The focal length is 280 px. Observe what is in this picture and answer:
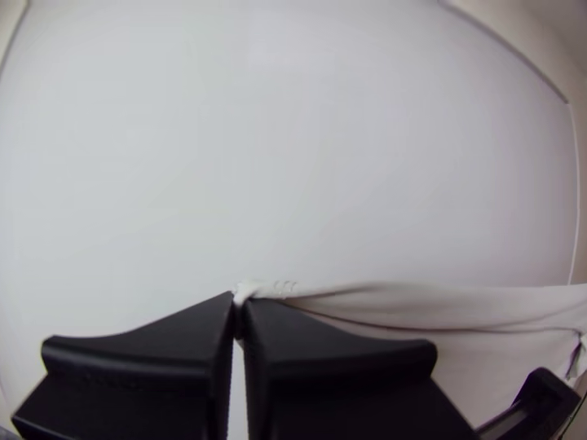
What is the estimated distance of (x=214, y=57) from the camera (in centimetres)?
42.0

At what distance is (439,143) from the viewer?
0.473 metres

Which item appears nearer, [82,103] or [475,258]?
[82,103]

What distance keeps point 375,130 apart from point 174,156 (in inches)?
13.34

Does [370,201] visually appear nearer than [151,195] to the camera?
No

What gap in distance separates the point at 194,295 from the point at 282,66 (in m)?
0.412

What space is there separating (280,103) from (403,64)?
26.9 cm

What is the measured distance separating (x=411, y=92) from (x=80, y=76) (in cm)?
64.9

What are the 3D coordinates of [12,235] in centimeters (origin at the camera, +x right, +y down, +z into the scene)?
(-57.4, 3.1, 36.5)

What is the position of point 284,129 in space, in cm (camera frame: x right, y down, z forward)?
(-1.2, -14.5, 43.6)

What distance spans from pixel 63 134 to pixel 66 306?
0.340 meters

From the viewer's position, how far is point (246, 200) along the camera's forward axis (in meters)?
0.431

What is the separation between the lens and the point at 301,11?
438mm

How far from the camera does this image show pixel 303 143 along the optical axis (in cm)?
44.0

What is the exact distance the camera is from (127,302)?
1.326 ft

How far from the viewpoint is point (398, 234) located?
469 mm

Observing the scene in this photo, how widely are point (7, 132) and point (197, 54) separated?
48.3 centimetres

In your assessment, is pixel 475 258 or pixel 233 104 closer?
pixel 233 104

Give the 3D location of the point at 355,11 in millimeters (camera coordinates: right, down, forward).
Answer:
(149, -420, 450)

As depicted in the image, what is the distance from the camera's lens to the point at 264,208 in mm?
435

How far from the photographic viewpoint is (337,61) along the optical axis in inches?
17.52
